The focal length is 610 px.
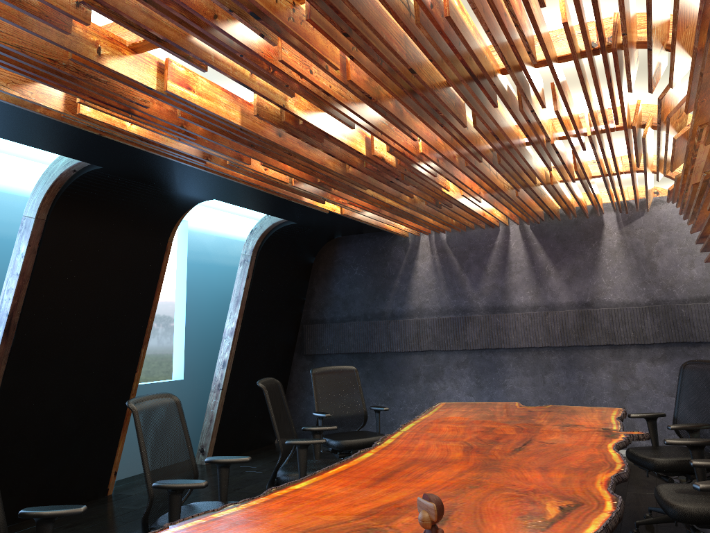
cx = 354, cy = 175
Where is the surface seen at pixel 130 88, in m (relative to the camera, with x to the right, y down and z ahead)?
(-1.32, -0.51, 3.58)

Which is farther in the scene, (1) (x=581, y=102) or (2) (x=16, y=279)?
(1) (x=581, y=102)

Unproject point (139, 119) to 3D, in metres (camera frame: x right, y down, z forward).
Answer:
(-1.38, -0.36, 3.90)

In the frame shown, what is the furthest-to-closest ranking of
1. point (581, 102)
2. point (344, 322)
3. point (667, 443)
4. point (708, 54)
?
point (344, 322) > point (581, 102) > point (667, 443) > point (708, 54)

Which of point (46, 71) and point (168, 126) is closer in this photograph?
point (46, 71)

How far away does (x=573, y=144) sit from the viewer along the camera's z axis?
4.81 m

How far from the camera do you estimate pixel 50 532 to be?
275 cm

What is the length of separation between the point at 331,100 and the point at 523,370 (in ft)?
18.7

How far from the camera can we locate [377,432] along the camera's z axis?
6220 millimetres

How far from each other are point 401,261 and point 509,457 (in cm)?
565

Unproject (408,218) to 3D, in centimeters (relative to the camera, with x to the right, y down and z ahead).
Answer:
(66, 54, 760)

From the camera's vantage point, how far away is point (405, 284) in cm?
897

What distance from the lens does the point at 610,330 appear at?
7.65m

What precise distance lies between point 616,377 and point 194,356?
5.66 meters

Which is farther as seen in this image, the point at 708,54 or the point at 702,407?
the point at 702,407

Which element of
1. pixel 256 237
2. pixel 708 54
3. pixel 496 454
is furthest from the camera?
pixel 256 237

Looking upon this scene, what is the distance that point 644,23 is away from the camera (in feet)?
11.4

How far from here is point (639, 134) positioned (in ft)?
16.1

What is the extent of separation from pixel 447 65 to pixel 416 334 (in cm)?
600

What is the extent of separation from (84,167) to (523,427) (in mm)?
4232

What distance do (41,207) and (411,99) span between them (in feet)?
11.7

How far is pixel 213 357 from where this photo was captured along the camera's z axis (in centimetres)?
906

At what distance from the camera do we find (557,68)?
3.55 metres
